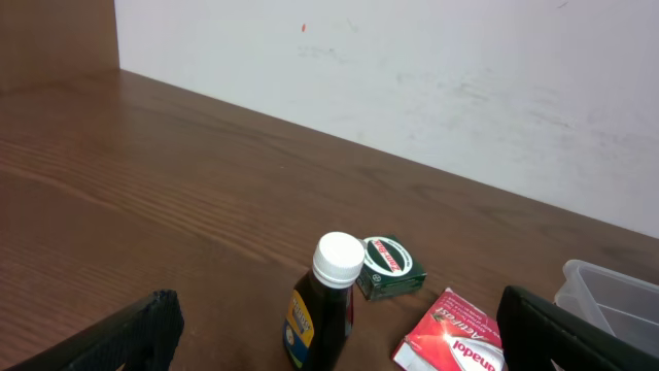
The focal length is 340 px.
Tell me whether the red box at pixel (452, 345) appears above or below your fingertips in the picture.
below

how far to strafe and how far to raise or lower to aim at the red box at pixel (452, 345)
right 9.3 cm, down 14.8 cm

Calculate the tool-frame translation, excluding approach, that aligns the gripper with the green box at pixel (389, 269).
right 5.6 cm, down 14.0 cm

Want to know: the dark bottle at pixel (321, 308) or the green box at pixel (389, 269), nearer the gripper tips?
the dark bottle

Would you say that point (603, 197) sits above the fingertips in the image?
yes

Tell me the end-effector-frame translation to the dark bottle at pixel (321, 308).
left 0.6 cm, down 8.5 cm, forward 8.1 cm

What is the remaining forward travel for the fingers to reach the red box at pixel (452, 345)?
~10.4 cm

